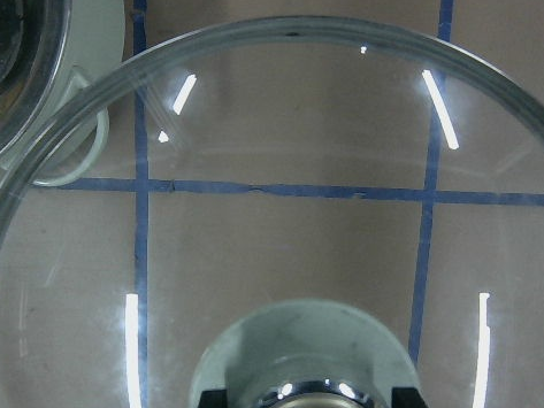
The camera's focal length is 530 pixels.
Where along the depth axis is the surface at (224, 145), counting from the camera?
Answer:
~0.431 m
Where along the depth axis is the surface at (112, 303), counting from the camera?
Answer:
~0.445 m
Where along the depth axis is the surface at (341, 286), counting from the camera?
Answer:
~0.452 m
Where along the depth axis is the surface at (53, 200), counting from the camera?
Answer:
~0.433 m
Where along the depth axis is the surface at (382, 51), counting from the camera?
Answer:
~0.185 m
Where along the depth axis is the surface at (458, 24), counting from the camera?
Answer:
~0.425 m
